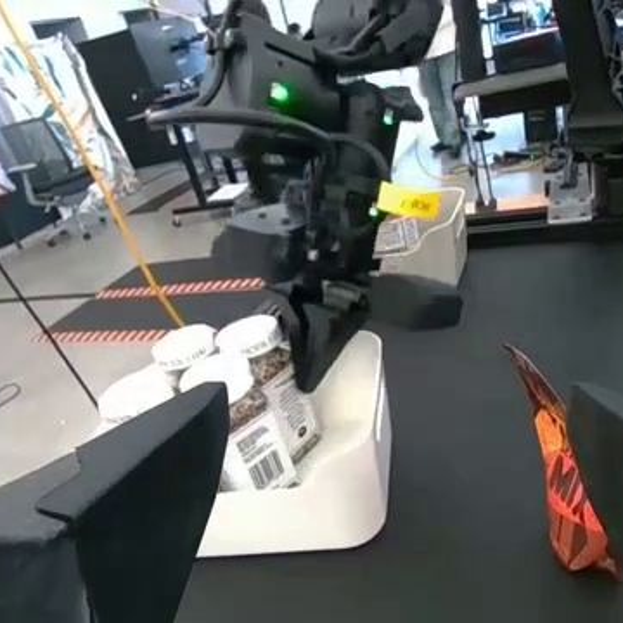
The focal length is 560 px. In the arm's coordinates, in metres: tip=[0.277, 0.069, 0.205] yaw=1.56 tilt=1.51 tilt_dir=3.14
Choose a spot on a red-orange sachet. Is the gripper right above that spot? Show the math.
Red-orange sachet: pixel (577, 535)
Spot straight below the gripper: below the picture
Offset right in the picture ≈ 0.067 m
Offset up in the picture ≈ 0.123 m
Picture right, in the arm's axes = (cos(yaw), sin(yaw)) = (cos(1.56), sin(1.56)) = (0.011, 1.000)
Picture up, in the arm's axes = (-sin(yaw), cos(yaw)) = (-1.000, 0.011)
Move = offset right × picture right + offset up × picture up = 0.067 × (0.011, 1.000) + 0.123 × (-1.000, 0.011) = (-0.122, 0.068) m
Goal = tip + move = (0.277, 0.069) + (-0.122, 0.068) = (0.155, 0.137) m
Distance to move = √((-0.122)² + 0.068²) = 0.140 m
Lined up (within 0.02 m)? 0.140 ≥ 0.02, so no
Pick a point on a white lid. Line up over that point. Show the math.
White lid: pixel (184, 346)
Spot straight below the gripper: below the picture
Offset right in the picture ≈ -0.145 m
Offset up in the picture ≈ 0.249 m
Picture right, in the arm's axes = (cos(yaw), sin(yaw)) = (cos(1.56), sin(1.56)) = (0.011, 1.000)
Picture up, in the arm's axes = (-sin(yaw), cos(yaw)) = (-1.000, 0.011)
Move = offset right × picture right + offset up × picture up = -0.145 × (0.011, 1.000) + 0.249 × (-1.000, 0.011) = (-0.251, -0.142) m
Goal = tip + move = (0.277, 0.069) + (-0.251, -0.142) = (0.026, -0.073) m
Distance to move = √((-0.251)² + (-0.142)²) = 0.288 m
Lined up before moving (within 0.02 m)? 0.288 ≥ 0.02, so no
